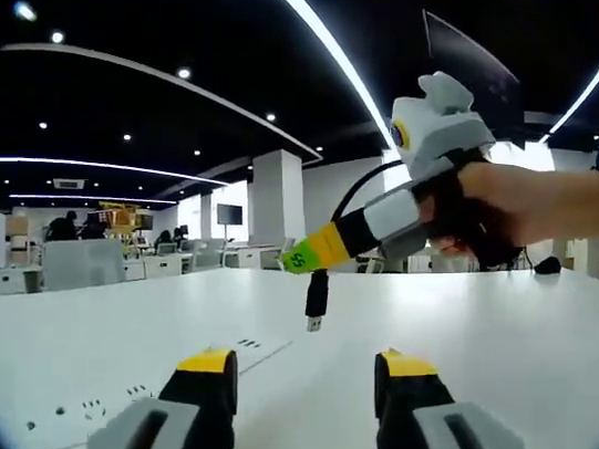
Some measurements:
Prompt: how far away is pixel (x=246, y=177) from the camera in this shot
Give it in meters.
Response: ~5.803 m

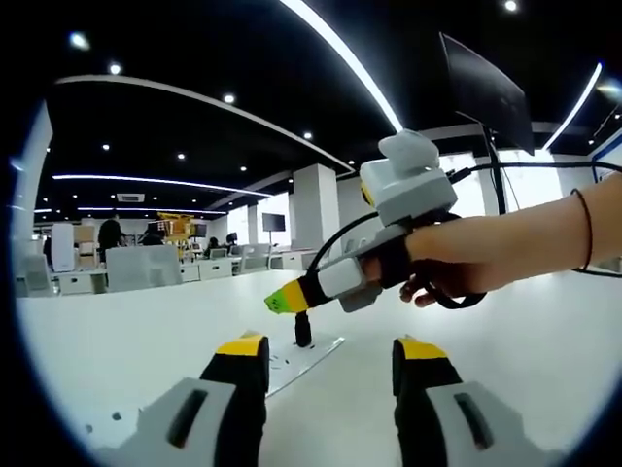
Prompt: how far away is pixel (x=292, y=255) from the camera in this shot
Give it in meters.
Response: ~2.973 m

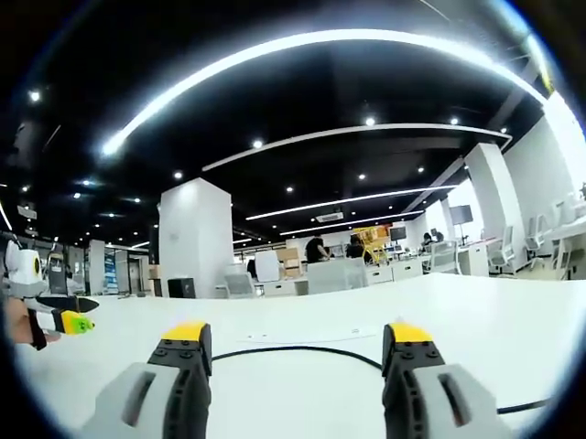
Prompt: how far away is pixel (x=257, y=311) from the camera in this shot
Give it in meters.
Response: ~0.685 m

